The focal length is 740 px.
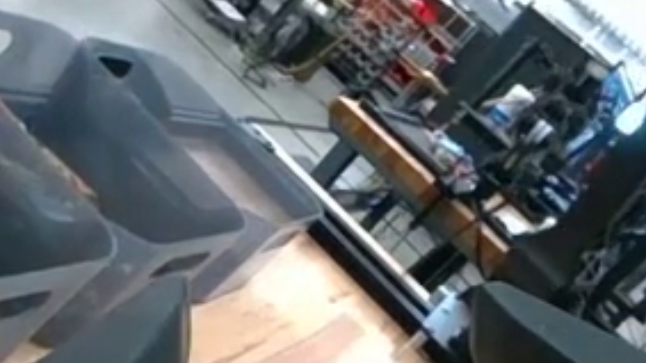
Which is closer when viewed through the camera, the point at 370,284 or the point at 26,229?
the point at 26,229

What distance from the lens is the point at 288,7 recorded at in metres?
4.16

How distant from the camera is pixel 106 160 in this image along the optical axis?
1.612 feet

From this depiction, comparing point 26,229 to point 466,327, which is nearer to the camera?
point 26,229

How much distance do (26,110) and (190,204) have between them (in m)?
0.14

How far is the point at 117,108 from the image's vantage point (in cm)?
49.2

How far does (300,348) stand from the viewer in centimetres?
57.2

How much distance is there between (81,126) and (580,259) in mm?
469

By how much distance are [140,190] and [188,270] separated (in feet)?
0.28

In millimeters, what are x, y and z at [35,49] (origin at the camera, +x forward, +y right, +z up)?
(474, -189, 87)

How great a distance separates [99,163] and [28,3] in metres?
3.00

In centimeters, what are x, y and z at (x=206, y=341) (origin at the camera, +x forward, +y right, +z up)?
(48.3, -7.7, -10.5)

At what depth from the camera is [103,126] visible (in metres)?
0.49

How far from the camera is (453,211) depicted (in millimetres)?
1230

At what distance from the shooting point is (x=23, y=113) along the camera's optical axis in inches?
19.68

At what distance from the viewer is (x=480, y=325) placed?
104 millimetres

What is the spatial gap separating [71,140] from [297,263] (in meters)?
0.29

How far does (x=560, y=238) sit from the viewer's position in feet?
2.36

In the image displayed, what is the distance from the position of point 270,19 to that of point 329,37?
0.36 meters

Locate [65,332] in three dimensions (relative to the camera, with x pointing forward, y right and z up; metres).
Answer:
(0.370, -0.132, -0.077)
